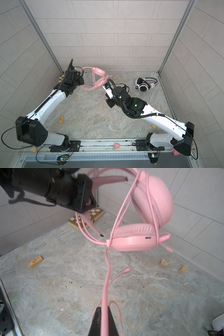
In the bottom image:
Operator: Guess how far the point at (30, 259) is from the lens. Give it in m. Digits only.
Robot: 0.437
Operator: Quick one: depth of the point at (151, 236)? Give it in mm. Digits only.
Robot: 189
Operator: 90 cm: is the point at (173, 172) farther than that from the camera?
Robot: No
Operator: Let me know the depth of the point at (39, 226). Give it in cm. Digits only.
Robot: 55.6
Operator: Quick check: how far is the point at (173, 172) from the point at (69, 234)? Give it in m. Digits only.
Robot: 0.564
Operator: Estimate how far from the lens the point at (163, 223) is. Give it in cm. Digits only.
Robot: 20.4
